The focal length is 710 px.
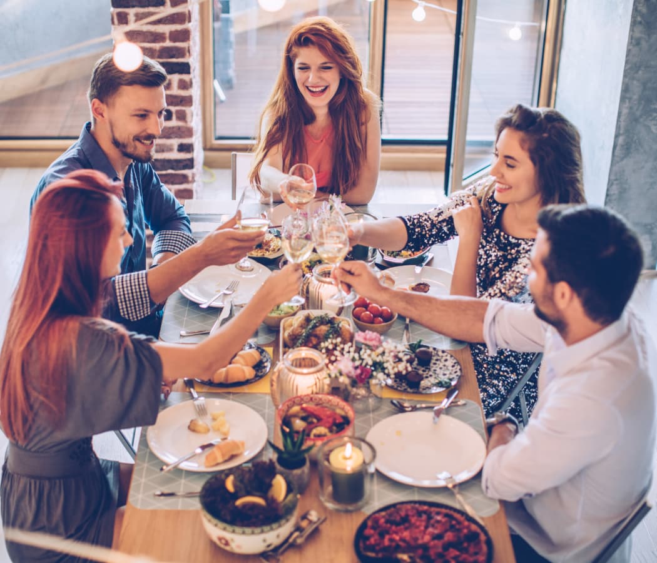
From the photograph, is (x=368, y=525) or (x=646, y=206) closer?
(x=368, y=525)

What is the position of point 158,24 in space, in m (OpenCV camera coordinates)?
(-0.89, -1.35, 3.73)

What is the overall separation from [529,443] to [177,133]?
3.17 metres

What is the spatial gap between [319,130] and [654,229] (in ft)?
7.11

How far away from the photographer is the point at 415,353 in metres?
1.72

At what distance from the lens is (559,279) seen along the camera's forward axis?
1307 mm

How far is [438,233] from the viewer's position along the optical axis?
7.50ft

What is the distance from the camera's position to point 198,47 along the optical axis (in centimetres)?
434

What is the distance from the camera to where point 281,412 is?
1.41 meters

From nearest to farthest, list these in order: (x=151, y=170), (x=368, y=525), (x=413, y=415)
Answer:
(x=368, y=525) → (x=413, y=415) → (x=151, y=170)

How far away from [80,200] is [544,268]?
884 mm

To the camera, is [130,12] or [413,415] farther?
[130,12]

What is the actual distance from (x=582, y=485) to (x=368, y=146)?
1.84 metres

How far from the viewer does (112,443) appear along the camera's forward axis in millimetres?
2643

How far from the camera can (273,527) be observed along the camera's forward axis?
114cm

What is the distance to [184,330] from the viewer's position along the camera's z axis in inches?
73.9

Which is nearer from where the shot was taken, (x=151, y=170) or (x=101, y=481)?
(x=101, y=481)

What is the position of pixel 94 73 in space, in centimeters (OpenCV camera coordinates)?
(-75, -66, 228)

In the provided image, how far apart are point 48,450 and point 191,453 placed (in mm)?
308

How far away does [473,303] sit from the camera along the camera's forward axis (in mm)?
1831

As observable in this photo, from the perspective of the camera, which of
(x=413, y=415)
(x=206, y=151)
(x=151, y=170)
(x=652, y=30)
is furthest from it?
(x=206, y=151)

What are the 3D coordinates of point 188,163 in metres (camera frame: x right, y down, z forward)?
(-0.79, -0.67, 4.04)

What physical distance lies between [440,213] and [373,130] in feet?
2.64
